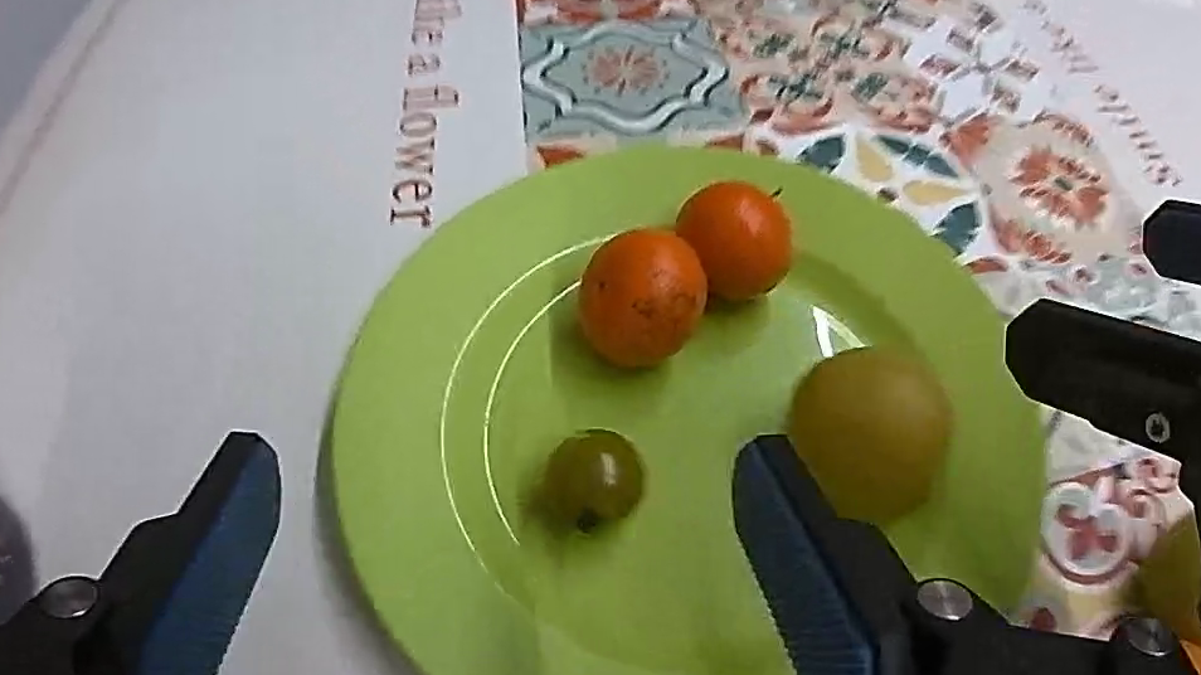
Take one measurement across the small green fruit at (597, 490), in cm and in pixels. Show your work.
Actual size ≈ 2.7 cm
Edge pixels: (550, 452), (627, 515)
Size in pixels = √((627 - 550)² + (515 - 452)²) = 99 px
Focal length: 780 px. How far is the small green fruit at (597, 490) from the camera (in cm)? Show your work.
Depth = focal length × actual size / size in pixels = 780 × 2.7 / 99 = 21.3 cm
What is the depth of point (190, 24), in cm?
43.2
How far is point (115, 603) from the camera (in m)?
0.075
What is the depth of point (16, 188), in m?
0.344
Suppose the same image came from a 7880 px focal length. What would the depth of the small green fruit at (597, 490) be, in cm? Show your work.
Depth = focal length × actual size / size in pixels = 7880 × 2.7 / 99 = 214.9 cm
